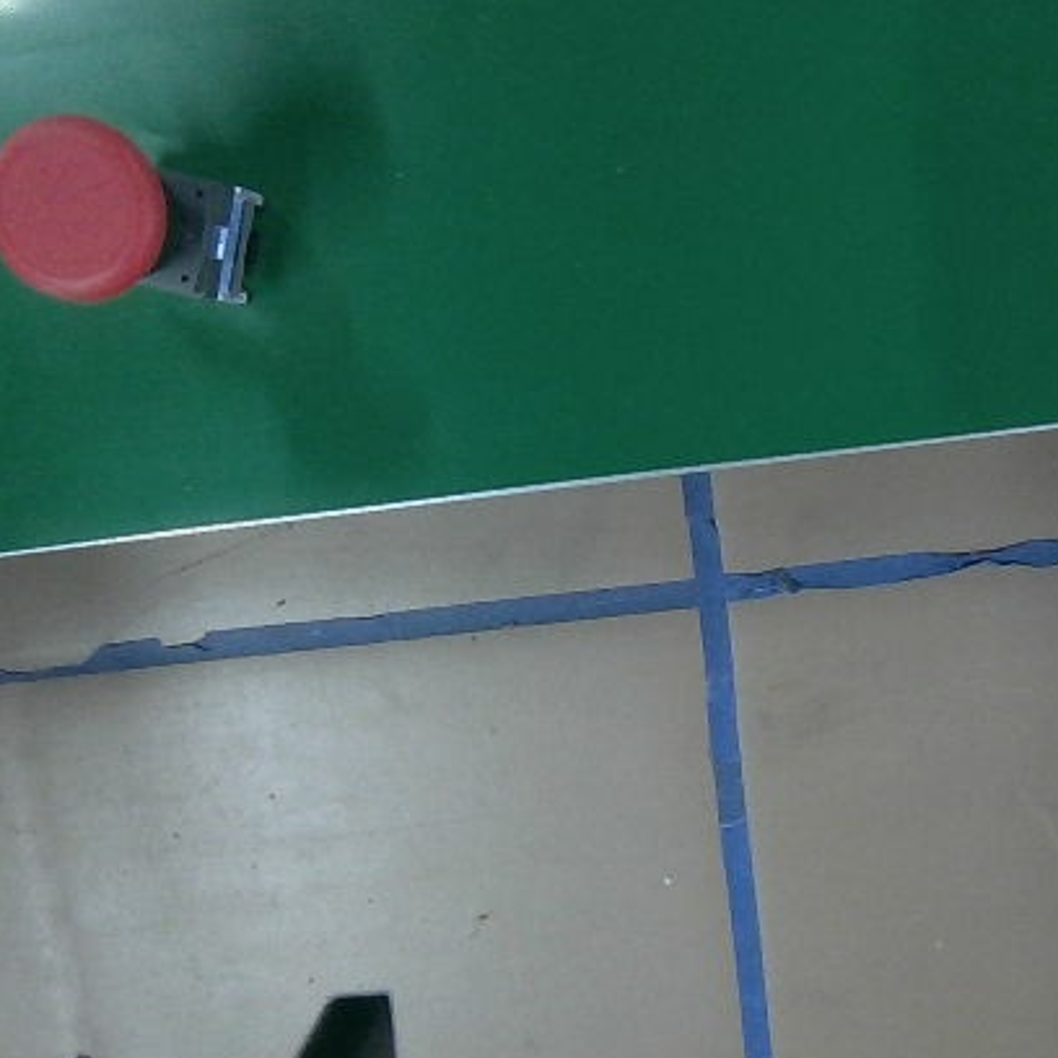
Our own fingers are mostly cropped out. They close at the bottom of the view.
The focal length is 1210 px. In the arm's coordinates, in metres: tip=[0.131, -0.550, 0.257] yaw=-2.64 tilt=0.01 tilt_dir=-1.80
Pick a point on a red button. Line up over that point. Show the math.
Red button: pixel (73, 195)
Where the gripper would land: (695, 667)
Offset right in the picture ≈ -0.142 m
Offset up in the picture ≈ 0.135 m
Picture right, in the arm's axes = (cos(yaw), sin(yaw)) = (cos(-2.64), sin(-2.64)) = (-0.877, -0.481)
Picture up, in the arm's axes = (-sin(yaw), cos(yaw)) = (0.481, -0.877)
Move = offset right * picture right + offset up * picture up = -0.142 * (-0.877, -0.481) + 0.135 * (0.481, -0.877) = (0.189, -0.050) m
New position = tip + move = (0.131, -0.550) + (0.189, -0.050) = (0.320, -0.600) m
Distance to move = sqrt(0.189^2 + (-0.050)^2) = 0.196 m
Already lined up (within 0.02 m)? 0.196 >= 0.02, so no
